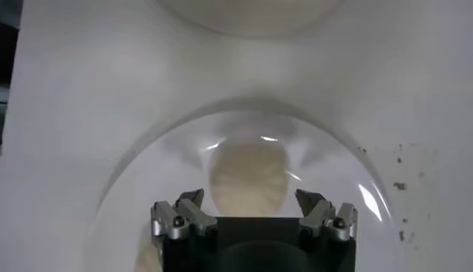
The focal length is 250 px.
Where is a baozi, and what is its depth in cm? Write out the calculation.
Position in the image: (247, 178)
Edges: (209, 176), (290, 176)
Apparent size = 290 - 209 = 81 px
True size ≈ 8.9 cm
Depth = focal length * true size / apparent size = 250 * 8.9 / 81 = 27.5 cm
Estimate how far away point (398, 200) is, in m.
0.281
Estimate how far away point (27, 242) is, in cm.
24.9
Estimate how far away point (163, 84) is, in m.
0.276
